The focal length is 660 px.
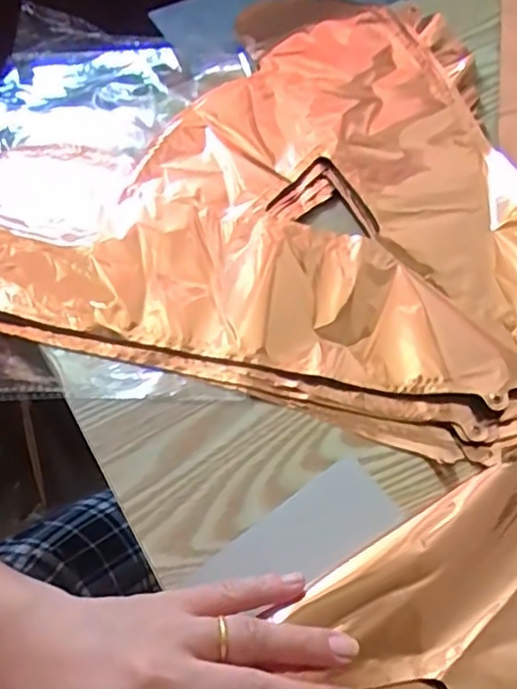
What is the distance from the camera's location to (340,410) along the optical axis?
1.225 feet

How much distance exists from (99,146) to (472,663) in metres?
0.391

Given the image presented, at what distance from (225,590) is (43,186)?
296 mm

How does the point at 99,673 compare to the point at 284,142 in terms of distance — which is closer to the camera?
the point at 99,673

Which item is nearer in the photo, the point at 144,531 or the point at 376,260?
the point at 144,531

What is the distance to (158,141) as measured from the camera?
467 millimetres

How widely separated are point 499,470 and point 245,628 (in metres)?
0.168

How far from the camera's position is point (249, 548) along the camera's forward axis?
1.084ft

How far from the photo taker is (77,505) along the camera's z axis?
56.0cm

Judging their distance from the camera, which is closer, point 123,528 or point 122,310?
point 122,310

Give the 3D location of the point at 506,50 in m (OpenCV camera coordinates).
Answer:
(0.204, -0.242, 0.547)

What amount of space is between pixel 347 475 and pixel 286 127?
0.253 metres

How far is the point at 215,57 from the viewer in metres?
0.511

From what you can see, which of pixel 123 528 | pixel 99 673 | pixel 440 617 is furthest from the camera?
pixel 123 528

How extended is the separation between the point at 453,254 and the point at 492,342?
0.067 metres

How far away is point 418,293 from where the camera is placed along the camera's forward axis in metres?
0.409

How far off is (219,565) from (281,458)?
0.066 m

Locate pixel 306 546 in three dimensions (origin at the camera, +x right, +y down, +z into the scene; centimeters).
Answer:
(2.5, 10.3, 33.6)

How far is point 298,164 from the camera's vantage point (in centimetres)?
45.8

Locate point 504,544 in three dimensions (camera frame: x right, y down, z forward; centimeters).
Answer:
(12.5, 10.2, 33.4)

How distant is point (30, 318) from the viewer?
0.385 m

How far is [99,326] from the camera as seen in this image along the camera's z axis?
15.26 inches

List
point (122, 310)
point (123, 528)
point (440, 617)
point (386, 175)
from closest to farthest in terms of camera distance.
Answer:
point (440, 617), point (122, 310), point (386, 175), point (123, 528)
